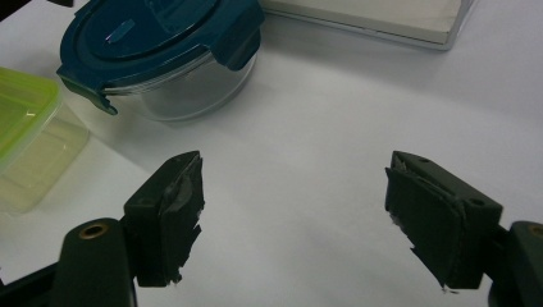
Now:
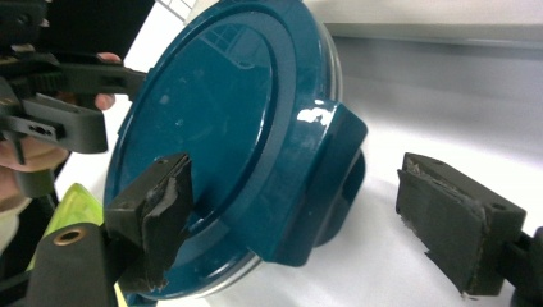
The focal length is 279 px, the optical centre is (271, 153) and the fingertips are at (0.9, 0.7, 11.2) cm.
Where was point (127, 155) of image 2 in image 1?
[84, 31]
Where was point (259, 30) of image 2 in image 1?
out of view
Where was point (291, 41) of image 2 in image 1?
out of view
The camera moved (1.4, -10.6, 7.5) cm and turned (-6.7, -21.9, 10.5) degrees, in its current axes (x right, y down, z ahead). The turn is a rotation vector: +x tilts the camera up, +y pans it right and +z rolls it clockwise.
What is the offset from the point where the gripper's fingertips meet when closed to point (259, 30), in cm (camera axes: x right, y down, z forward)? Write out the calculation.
In image 1: out of view, so can't triangulate
Depth: about 12.3 cm
Right of the camera = (x - centre x) * depth / focal length = (259 - 271) * 12.3 / 279 = -0.5 cm
Down from the camera = (y - centre y) * depth / focal length = (30 - 153) * 12.3 / 279 = -5.4 cm
Offset = (right, down, depth) - fingertips = (-0.5, -5.4, 12.3) - (0.9, 0.7, 11.2) = (-1.4, -6.1, 1.1) cm
Between the fingers? no
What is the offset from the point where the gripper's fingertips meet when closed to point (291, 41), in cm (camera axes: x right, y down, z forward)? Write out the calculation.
In image 1: out of view, so can't triangulate
Depth: about 10.7 cm
Right of the camera = (x - centre x) * depth / focal length = (291 - 271) * 10.7 / 279 = 0.8 cm
Down from the camera = (y - centre y) * depth / focal length = (41 - 153) * 10.7 / 279 = -4.3 cm
Offset = (right, down, depth) - fingertips = (0.8, -4.3, 10.7) - (0.9, 0.7, 11.2) = (-0.1, -5.0, -0.5) cm
Between the fingers? no
